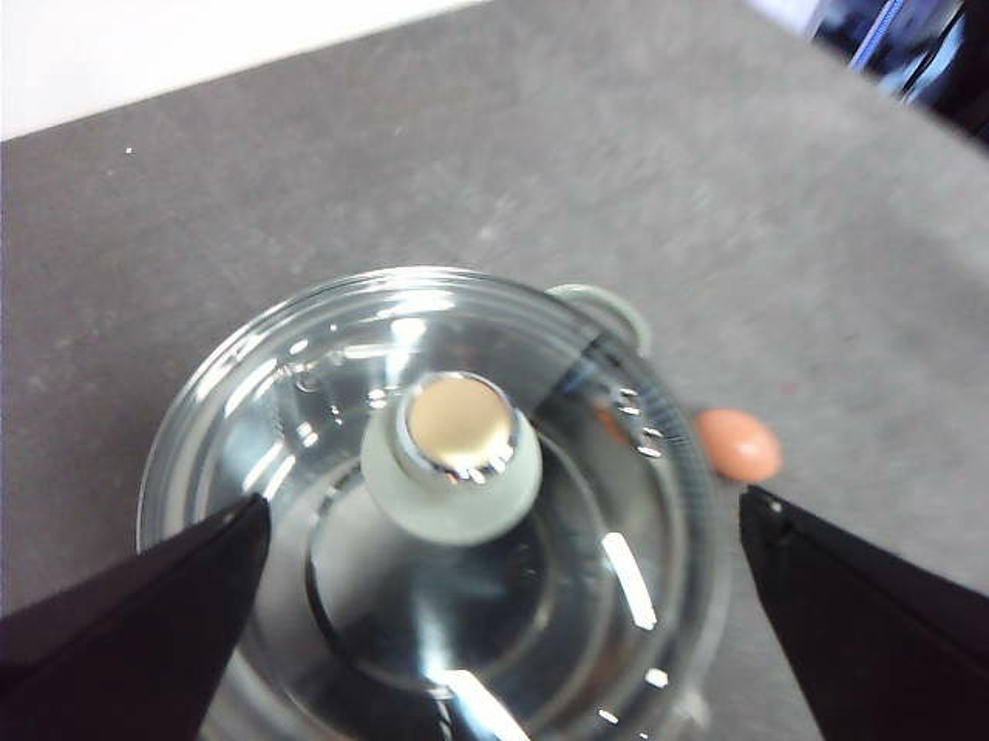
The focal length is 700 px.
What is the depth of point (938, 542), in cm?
48.4
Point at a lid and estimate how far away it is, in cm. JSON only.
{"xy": [425, 496], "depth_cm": 26.1}
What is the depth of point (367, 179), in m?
0.591
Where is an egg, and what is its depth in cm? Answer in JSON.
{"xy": [736, 443], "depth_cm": 47.2}
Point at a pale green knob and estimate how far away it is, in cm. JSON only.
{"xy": [455, 457], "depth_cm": 25.3}
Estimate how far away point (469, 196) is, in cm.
59.9
